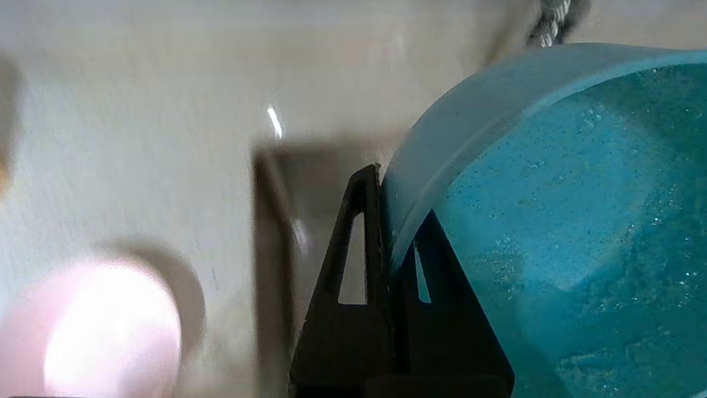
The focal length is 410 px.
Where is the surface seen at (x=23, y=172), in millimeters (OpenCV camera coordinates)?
(-313, -25, 374)

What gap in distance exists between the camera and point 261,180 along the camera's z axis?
391 millimetres

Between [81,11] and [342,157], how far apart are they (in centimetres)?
30.5

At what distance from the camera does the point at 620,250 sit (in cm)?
16.3

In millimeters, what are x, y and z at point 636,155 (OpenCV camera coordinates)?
(100, -15, 148)

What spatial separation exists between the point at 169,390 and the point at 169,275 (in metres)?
0.09

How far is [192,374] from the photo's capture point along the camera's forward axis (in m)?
0.31

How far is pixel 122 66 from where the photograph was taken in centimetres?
43.2

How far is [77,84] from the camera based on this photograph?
0.42 metres

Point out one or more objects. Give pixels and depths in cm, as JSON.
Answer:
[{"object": "pink bowl", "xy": [84, 337], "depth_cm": 31.9}, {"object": "wet light blue bowl", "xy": [574, 231], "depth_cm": 16.5}]

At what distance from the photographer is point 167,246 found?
0.35 metres

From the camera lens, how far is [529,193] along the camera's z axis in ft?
0.52

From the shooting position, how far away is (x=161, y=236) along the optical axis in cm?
35.7

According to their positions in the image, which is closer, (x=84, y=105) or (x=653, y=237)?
(x=653, y=237)

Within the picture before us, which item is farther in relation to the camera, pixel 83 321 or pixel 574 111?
pixel 83 321

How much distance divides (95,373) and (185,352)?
0.07 metres

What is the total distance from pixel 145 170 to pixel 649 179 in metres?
0.39

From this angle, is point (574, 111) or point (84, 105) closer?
point (574, 111)
